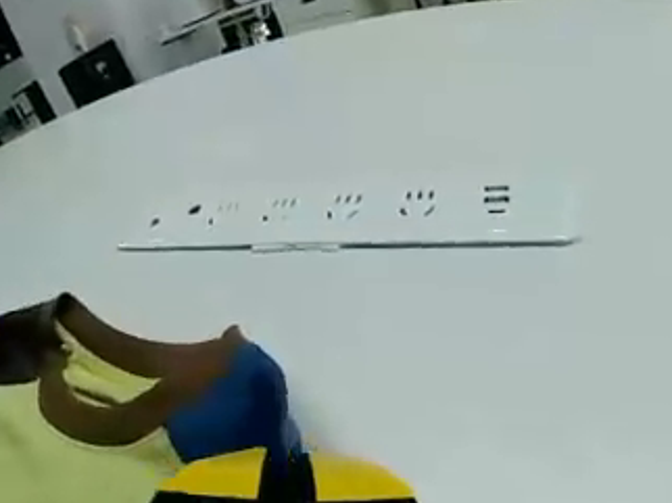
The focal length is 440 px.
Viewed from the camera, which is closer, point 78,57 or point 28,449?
point 28,449

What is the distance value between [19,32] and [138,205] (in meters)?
2.944

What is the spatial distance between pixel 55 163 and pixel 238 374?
65.3 centimetres

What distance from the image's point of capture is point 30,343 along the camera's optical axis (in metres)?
0.211

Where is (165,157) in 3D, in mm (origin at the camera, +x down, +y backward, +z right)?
(-98, -426, -175)

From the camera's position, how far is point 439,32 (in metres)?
0.522

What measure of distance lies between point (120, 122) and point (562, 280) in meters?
0.713

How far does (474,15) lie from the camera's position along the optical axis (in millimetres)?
563

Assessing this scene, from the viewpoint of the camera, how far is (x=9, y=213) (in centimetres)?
48.7

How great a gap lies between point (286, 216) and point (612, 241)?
185mm

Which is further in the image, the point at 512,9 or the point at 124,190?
the point at 512,9

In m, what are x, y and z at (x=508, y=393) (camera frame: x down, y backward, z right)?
(0.050, -0.142, 0.062)

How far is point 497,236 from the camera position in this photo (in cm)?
20.3

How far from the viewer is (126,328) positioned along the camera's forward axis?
0.223m

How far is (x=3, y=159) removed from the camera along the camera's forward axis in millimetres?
897

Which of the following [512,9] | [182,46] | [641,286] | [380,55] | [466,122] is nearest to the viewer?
[641,286]

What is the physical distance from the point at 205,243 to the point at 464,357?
178 mm

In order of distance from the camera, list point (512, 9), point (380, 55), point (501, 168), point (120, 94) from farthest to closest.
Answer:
1. point (120, 94)
2. point (512, 9)
3. point (380, 55)
4. point (501, 168)

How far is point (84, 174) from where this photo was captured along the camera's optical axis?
49.0 centimetres

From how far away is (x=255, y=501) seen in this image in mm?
81

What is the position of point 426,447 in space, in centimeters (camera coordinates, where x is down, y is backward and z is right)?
(6.5, -13.5, 3.2)

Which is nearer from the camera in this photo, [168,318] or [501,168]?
[168,318]

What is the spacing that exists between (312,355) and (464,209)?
0.112 metres
